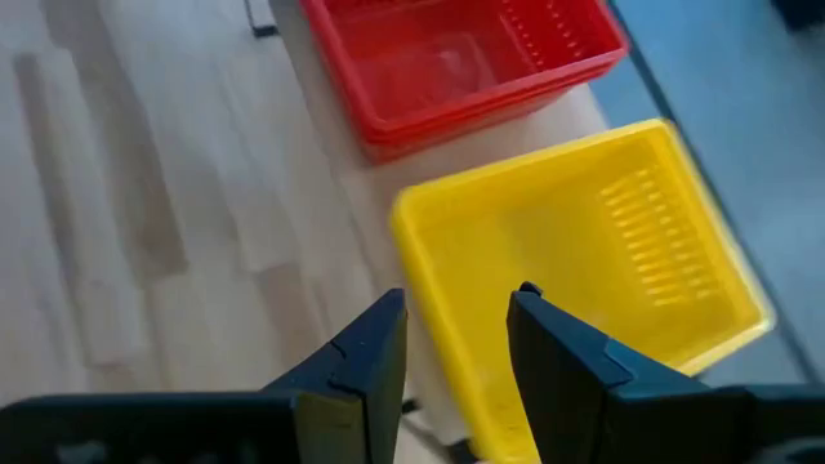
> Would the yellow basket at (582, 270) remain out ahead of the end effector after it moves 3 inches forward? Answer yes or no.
yes
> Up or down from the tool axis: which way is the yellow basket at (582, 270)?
down
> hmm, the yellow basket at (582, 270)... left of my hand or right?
right
